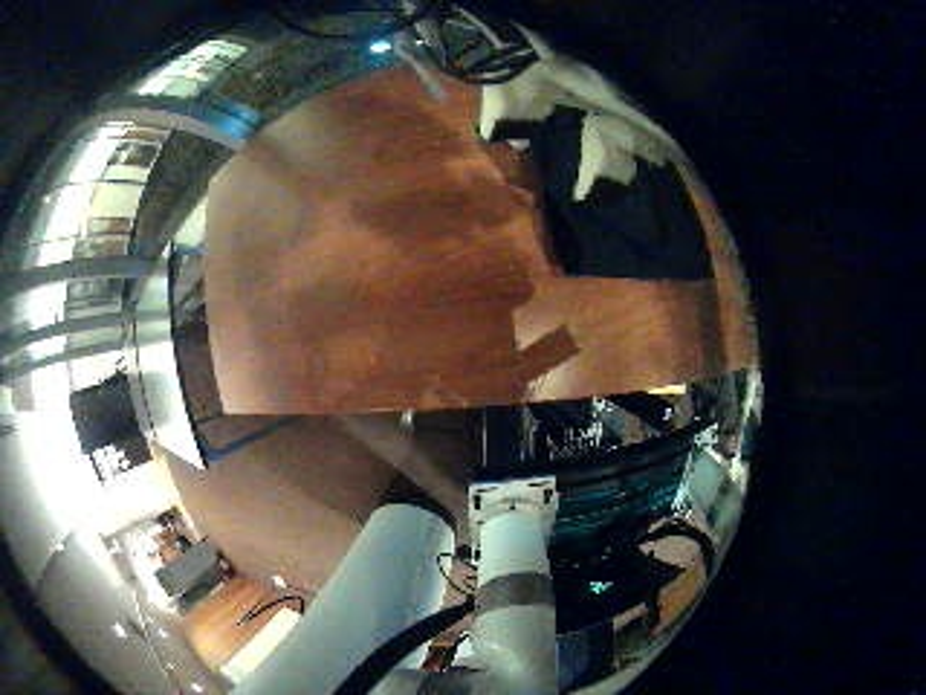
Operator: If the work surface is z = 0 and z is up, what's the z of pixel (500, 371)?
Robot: Its height is 0.0 cm.
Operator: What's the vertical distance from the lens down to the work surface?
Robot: It's 23.2 cm up.
